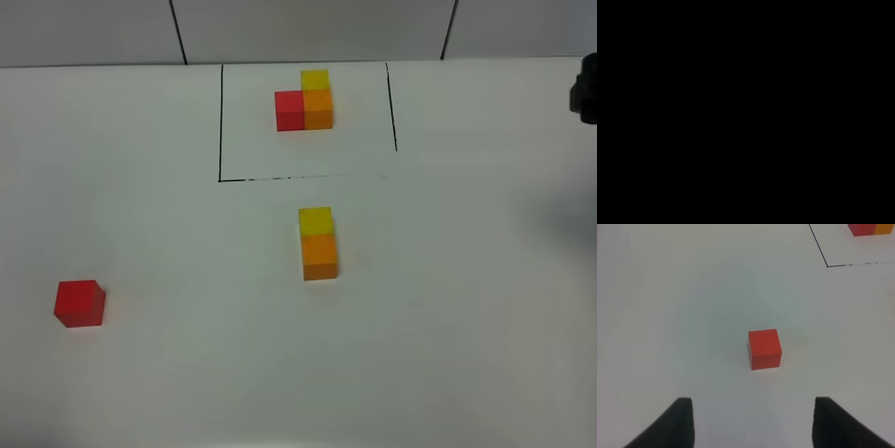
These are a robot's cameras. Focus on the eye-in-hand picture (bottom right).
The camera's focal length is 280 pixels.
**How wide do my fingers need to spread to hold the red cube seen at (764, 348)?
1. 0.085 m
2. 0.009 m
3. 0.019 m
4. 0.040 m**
4

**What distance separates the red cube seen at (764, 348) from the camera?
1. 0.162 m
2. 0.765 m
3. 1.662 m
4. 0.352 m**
4

